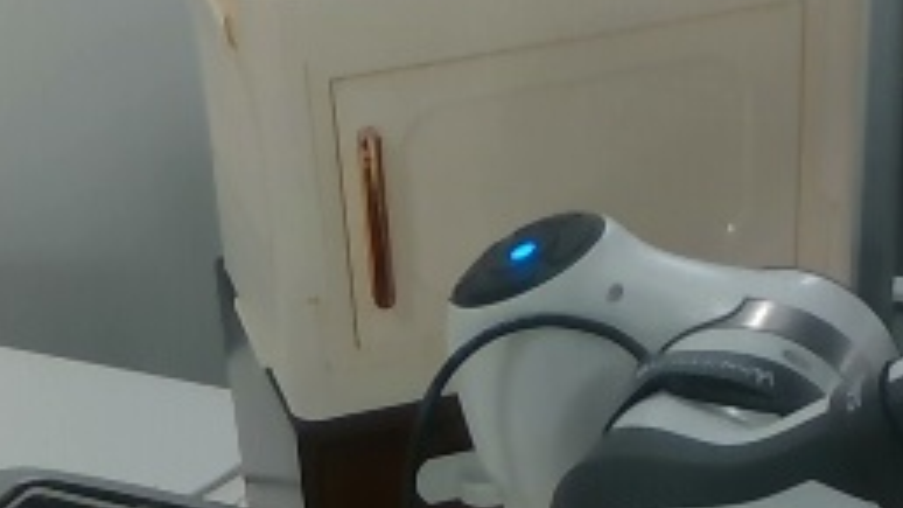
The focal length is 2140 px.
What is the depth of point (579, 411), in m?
0.84
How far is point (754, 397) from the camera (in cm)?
77.3
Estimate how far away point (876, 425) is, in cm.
69.7
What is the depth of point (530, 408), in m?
0.84
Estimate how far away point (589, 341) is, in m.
0.83
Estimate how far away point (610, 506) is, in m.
0.76
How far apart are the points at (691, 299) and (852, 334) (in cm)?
6.2
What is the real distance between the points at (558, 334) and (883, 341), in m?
0.12
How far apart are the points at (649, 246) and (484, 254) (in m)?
0.07
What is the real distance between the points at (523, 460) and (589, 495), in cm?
10.1
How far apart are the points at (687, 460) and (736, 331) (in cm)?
8.3
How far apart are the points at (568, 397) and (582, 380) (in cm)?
0.9
